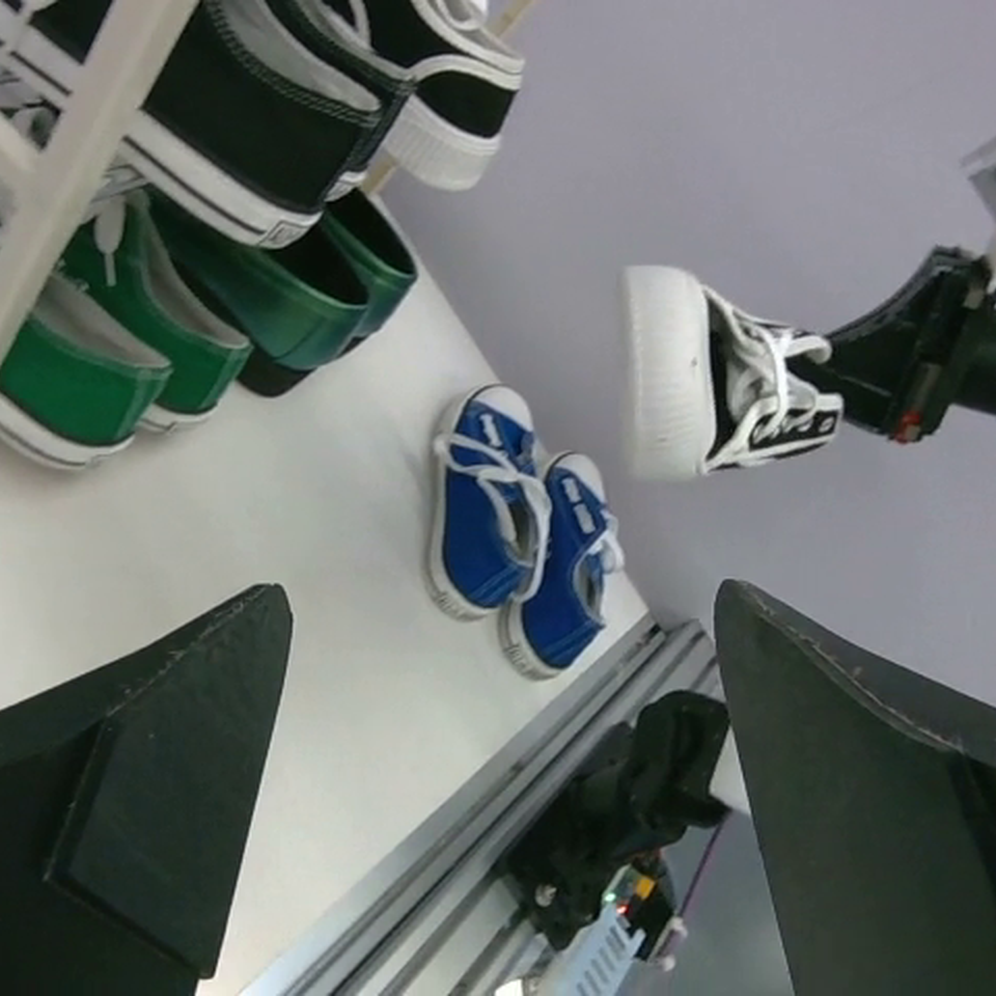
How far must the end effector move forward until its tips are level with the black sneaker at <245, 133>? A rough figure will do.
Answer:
about 24 centimeters
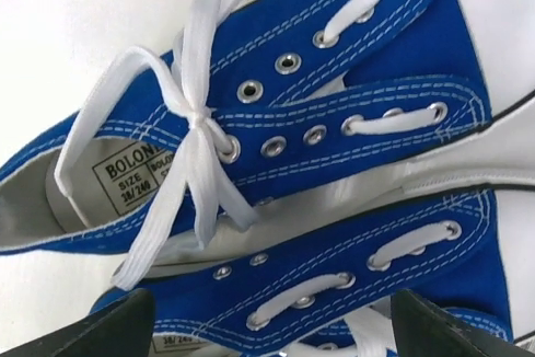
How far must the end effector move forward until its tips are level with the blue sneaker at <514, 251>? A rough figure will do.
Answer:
about 3 centimeters
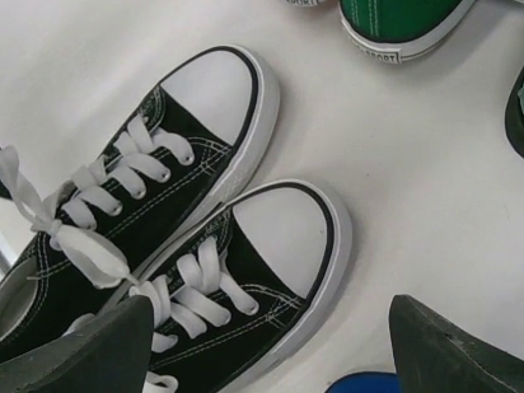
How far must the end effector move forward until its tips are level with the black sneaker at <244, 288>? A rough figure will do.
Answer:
about 8 centimeters
